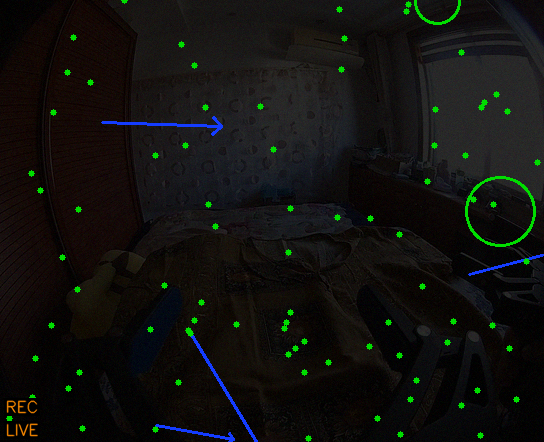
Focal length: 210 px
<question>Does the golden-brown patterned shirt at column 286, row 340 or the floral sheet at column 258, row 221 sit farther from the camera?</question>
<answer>floral sheet</answer>
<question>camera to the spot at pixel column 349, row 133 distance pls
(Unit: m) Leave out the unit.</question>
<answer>2.07</answer>
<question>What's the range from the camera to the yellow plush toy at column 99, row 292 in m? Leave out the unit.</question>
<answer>0.36</answer>
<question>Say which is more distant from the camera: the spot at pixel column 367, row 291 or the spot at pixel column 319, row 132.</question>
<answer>spot at pixel column 319, row 132</answer>
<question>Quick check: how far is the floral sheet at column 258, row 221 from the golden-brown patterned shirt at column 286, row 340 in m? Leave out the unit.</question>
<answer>1.10</answer>
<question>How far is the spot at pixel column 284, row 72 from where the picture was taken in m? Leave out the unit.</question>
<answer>1.71</answer>
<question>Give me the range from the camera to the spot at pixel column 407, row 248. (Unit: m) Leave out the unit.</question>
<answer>0.40</answer>
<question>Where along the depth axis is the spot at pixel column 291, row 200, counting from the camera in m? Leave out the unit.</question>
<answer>2.01</answer>
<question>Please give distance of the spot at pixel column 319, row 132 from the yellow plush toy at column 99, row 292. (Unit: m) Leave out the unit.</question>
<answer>2.20</answer>
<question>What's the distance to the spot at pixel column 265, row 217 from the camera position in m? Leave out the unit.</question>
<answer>1.37</answer>
